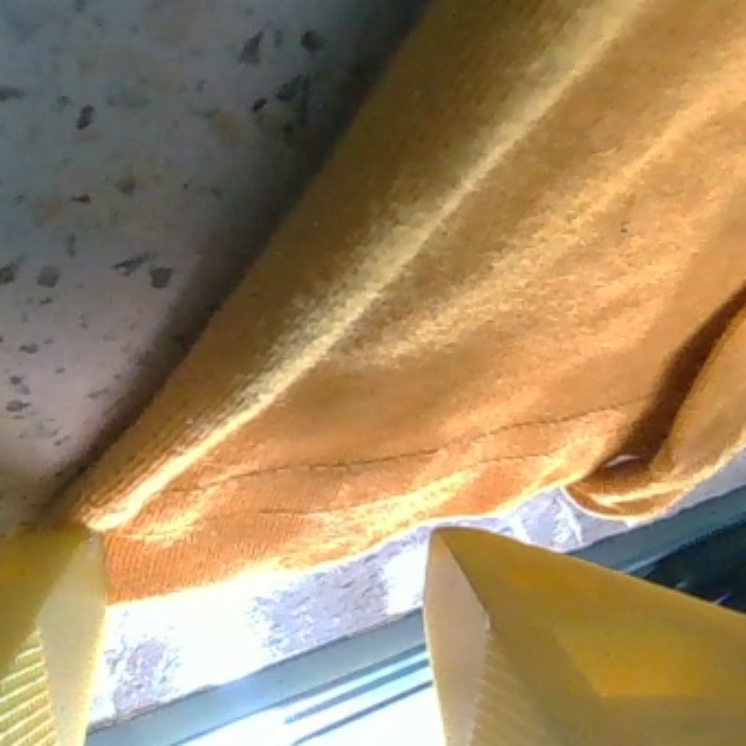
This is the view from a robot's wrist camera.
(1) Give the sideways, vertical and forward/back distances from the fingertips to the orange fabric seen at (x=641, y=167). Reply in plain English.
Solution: Looks like 38 millimetres right, 41 millimetres up and 14 millimetres forward.
